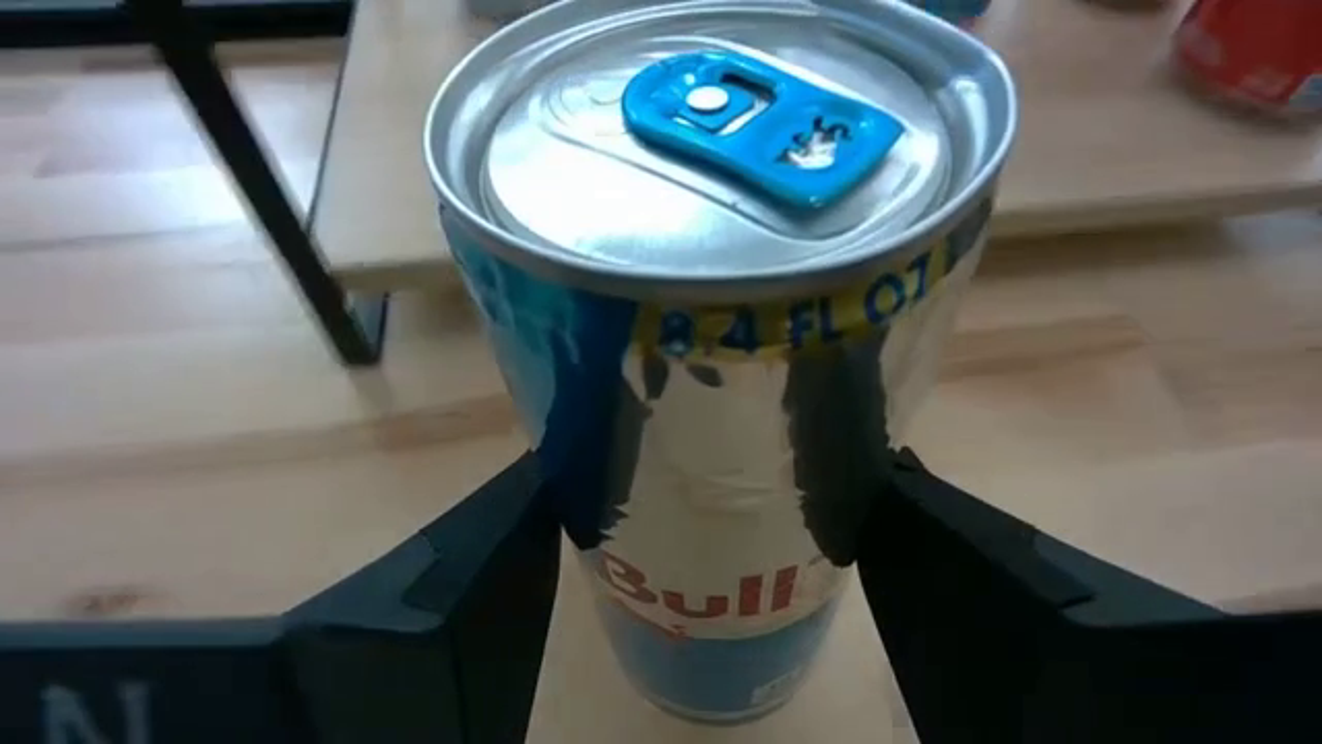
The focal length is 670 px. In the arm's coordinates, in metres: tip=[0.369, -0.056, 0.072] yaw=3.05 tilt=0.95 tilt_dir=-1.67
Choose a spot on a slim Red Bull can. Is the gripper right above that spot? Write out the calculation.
Slim Red Bull can: pixel (717, 162)
Where the gripper would land: (722, 482)
Error right in the image ≈ -0.005 m
Error up in the image ≈ 0.007 m
Image right, in the arm's axes = (cos(yaw), sin(yaw)) = (cos(3.05), sin(3.05)) = (-0.996, 0.091)
Image up, in the arm's axes = (-sin(yaw), cos(yaw)) = (-0.091, -0.996)
Move = error right · image right + error up · image up = -0.005 · (-0.996, 0.091) + 0.007 · (-0.091, -0.996) = (0.004, -0.007) m
New position = tip + move = (0.369, -0.056) + (0.004, -0.007) = (0.373, -0.063) m
Length of the move = √(0.004² + (-0.007)²) = 0.008 m
Lined up (within 0.02 m)? 0.008 < 0.02, so yes
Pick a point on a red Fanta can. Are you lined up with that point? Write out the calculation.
Red Fanta can: pixel (1246, 40)
Where the gripper would land: (722, 482)
Error right in the image ≈ 0.188 m
Error up in the image ≈ 0.171 m
Image right, in the arm's axes = (cos(yaw), sin(yaw)) = (cos(3.05), sin(3.05)) = (-0.996, 0.091)
Image up, in the arm's axes = (-sin(yaw), cos(yaw)) = (-0.091, -0.996)
Move = error right · image right + error up · image up = 0.188 · (-0.996, 0.091) + 0.171 · (-0.091, -0.996) = (-0.203, -0.153) m
New position = tip + move = (0.369, -0.056) + (-0.203, -0.153) = (0.166, -0.209) m
Length of the move = √((-0.203)² + (-0.153)²) = 0.254 m
Lined up (within 0.02 m)? 0.254 ≥ 0.02, so no
